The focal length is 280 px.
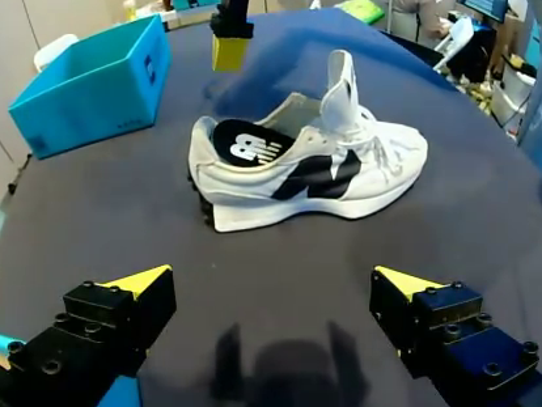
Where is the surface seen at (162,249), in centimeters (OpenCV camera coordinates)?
(-12.6, 5.6, 30.6)

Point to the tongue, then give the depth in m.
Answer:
(341, 94), 0.213 m

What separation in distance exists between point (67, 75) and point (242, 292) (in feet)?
2.426

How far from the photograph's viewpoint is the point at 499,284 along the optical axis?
0.231m

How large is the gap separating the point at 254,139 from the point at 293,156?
0.055 meters

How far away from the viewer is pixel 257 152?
277mm

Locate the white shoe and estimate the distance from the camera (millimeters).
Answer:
(310, 161), 260 millimeters

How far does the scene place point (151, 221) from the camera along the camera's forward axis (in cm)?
33.2

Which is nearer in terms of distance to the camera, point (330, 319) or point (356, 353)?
point (356, 353)

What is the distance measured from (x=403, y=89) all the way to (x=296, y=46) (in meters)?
0.317

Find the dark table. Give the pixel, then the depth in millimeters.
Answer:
(291, 238), 304 millimeters

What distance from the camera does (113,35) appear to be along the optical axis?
0.579m

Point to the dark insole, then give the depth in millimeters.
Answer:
[252,141], 279 millimeters

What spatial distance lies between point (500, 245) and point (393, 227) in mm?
155

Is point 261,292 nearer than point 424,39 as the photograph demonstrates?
Yes

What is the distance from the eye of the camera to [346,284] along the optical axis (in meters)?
0.266

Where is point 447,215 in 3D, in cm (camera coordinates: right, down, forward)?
(22.0, 2.2, 29.9)

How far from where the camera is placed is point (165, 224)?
328mm

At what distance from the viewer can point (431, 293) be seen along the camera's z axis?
0.259 ft

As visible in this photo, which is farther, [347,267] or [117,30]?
[117,30]

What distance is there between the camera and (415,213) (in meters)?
0.306
